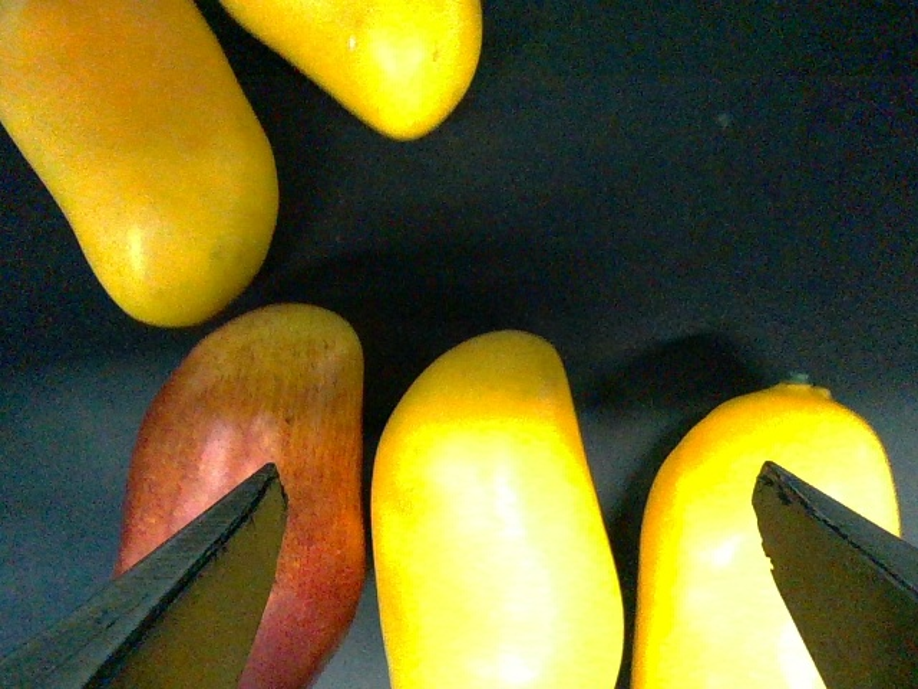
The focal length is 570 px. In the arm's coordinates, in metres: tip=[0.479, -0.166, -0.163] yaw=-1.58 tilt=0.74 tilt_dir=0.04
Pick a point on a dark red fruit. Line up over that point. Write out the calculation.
Dark red fruit: pixel (260, 447)
Where the gripper would land: (499, 479)
Offset right in the image ≈ -0.057 m
Offset up in the image ≈ 0.006 m
Image right, in the arm's axes = (cos(yaw), sin(yaw)) = (cos(-1.58), sin(-1.58)) = (-0.009, -1.000)
Image up, in the arm's axes = (-sin(yaw), cos(yaw)) = (1.000, -0.009)
Move = offset right × image right + offset up × image up = -0.057 × (-0.009, -1.000) + 0.006 × (1.000, -0.009) = (0.007, 0.057) m
Target = tip + move = (0.479, -0.166) + (0.007, 0.057) = (0.486, -0.109) m
Length of the move = √(0.007² + 0.057²) = 0.057 m
Lined up already (within 0.02 m)? 0.057 ≥ 0.02, so no
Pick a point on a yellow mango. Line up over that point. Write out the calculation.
Yellow mango: pixel (488, 518)
Where the gripper would land: (499, 479)
Offset right in the image ≈ -0.002 m
Offset up in the image ≈ -0.009 m
Image right, in the arm's axes = (cos(yaw), sin(yaw)) = (cos(-1.58), sin(-1.58)) = (-0.009, -1.000)
Image up, in the arm's axes = (-sin(yaw), cos(yaw)) = (1.000, -0.009)
Move = offset right × image right + offset up × image up = -0.002 × (-0.009, -1.000) + (-0.009) × (1.000, -0.009) = (-0.009, 0.002) m
Target = tip + move = (0.479, -0.166) + (-0.009, 0.002) = (0.470, -0.164) m
Length of the move = √((-0.009)² + 0.002²) = 0.009 m
Lined up already (within 0.02 m)? 0.009 < 0.02, so yes
